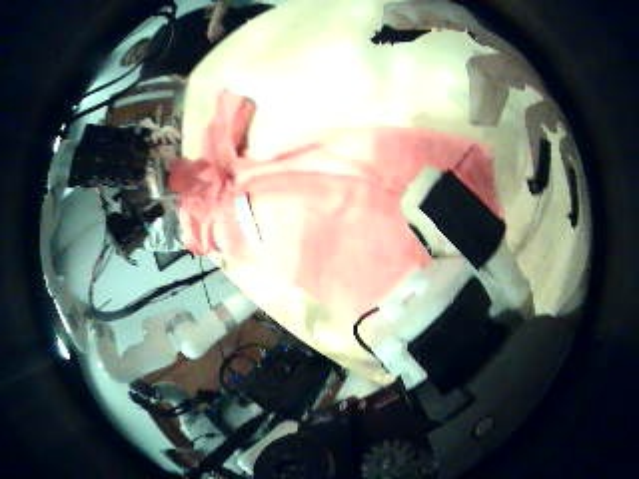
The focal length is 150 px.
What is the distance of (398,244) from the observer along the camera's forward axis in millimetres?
139

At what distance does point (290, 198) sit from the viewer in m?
0.187

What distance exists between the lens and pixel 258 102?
0.171 metres

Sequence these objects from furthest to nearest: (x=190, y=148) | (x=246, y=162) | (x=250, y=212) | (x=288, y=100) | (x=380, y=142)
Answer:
(x=190, y=148), (x=250, y=212), (x=246, y=162), (x=288, y=100), (x=380, y=142)

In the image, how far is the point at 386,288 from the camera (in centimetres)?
16.2

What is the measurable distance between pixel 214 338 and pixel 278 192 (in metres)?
0.471

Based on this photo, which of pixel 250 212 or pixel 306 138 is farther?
pixel 250 212

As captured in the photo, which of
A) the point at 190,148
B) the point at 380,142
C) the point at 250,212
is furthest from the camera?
the point at 190,148

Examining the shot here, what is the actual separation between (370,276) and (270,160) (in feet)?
0.631

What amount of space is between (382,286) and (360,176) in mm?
126

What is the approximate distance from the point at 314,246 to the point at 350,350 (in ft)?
0.790

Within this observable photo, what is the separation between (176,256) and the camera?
1.135 m

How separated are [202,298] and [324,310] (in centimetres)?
202.5

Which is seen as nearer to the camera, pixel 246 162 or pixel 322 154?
pixel 322 154

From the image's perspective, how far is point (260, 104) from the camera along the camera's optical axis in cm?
17.1

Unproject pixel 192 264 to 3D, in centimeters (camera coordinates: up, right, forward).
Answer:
(-43.4, -180.8, 184.1)

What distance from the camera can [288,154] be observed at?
0.548ft

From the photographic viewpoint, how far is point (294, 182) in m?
0.167

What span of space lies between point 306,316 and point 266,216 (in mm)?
216

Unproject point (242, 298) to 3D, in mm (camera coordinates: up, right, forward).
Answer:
(-215, -243, 461)

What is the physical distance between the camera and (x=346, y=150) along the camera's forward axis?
0.442ft

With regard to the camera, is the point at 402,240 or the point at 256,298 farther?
the point at 256,298

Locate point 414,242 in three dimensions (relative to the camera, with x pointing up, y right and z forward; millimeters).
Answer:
(-7, 97, 129)
